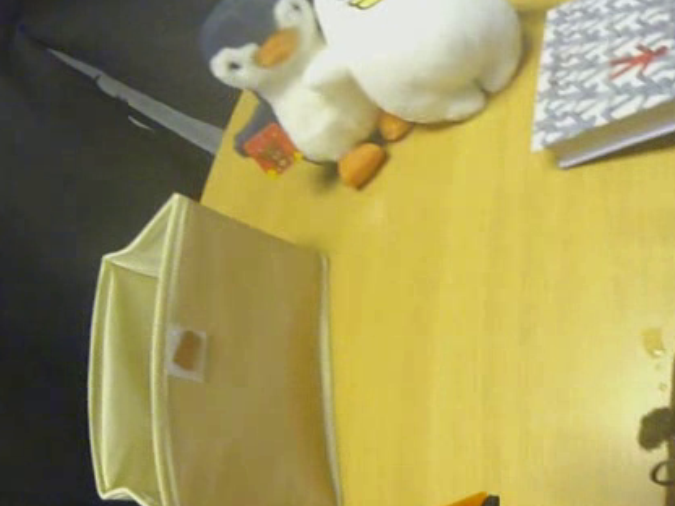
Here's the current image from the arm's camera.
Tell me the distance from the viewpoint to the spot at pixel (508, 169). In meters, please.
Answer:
The distance from the camera to the spot at pixel (508, 169) is 0.390 m.
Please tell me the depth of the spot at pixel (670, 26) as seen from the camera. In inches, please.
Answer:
The spot at pixel (670, 26) has a depth from the camera of 10.4 in.
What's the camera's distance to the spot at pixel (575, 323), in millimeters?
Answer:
The spot at pixel (575, 323) sits 304 mm from the camera.
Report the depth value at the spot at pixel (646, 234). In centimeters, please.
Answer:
The camera is separated from the spot at pixel (646, 234) by 28.5 cm.
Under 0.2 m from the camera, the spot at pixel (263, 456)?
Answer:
Nope.
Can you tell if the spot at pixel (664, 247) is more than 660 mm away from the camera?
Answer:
Nope.
